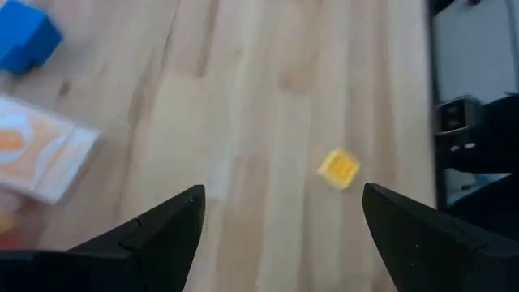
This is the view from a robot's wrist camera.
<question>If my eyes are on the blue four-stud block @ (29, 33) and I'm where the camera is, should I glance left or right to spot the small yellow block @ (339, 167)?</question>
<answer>Right.</answer>
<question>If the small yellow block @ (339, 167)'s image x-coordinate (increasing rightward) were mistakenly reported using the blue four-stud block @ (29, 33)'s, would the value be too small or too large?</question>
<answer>Too small.</answer>
